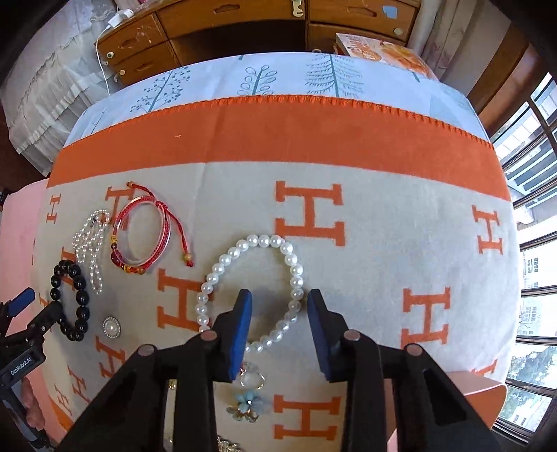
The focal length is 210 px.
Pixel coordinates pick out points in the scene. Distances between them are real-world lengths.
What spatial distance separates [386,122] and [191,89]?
0.208 metres

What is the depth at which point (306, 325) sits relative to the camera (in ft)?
0.408

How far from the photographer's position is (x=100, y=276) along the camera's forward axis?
0.142 metres

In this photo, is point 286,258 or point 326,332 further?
point 286,258

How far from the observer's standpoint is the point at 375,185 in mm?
140

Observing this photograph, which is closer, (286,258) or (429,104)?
(286,258)

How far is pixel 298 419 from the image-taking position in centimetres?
10.9

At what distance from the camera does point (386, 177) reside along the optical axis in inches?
5.54

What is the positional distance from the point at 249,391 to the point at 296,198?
0.137 m

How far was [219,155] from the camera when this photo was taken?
0.154 m

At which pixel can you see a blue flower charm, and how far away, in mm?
(249, 405), 111 mm

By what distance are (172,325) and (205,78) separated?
25.5 cm

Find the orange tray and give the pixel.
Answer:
(483,397)

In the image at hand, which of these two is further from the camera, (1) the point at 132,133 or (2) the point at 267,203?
(1) the point at 132,133

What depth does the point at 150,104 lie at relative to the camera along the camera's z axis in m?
0.184

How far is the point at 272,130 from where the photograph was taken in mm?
156

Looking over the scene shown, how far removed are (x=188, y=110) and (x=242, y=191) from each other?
11.8 centimetres

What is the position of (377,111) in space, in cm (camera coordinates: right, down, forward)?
(9.0, -11.9, 15.5)

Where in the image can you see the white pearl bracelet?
[250,292]

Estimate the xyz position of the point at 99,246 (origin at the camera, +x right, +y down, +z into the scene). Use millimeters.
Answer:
(-169, 7, 148)
